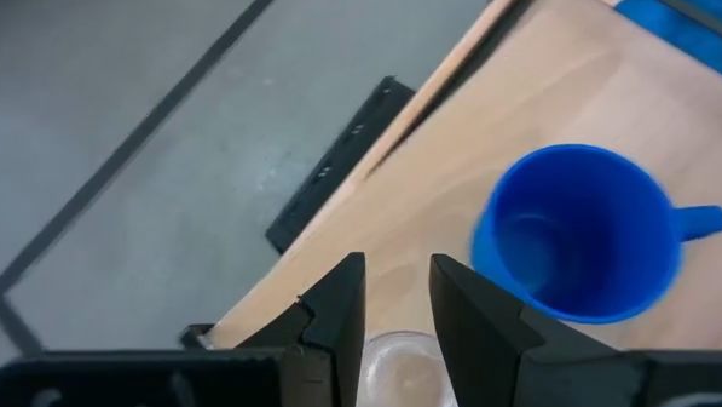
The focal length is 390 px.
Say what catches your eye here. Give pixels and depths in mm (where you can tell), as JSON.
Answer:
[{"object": "mug", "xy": [577, 235], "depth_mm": 251}, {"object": "clear glass cup", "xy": [396, 366]}]

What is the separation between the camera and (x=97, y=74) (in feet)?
4.93

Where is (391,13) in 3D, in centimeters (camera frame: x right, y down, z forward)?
(10.9, -68.0, 139.5)

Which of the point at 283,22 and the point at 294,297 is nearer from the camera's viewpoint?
the point at 294,297

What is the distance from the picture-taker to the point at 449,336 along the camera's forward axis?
89mm

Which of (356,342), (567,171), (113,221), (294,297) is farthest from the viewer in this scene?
(113,221)

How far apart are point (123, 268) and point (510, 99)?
1.31 metres

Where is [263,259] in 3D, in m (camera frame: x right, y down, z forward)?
(-0.297, 0.170, 1.189)

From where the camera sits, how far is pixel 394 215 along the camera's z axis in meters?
0.32

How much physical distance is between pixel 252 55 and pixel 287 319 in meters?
1.53

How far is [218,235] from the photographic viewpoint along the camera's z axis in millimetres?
1234

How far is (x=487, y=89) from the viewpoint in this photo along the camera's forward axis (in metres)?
0.34

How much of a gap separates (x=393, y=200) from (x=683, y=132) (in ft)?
0.77

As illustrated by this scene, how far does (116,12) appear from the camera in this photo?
62.57 inches

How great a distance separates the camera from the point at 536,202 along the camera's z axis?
25.1cm

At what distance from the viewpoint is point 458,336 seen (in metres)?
0.08

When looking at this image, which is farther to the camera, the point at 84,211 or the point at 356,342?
the point at 84,211

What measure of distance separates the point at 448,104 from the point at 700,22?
0.22 meters
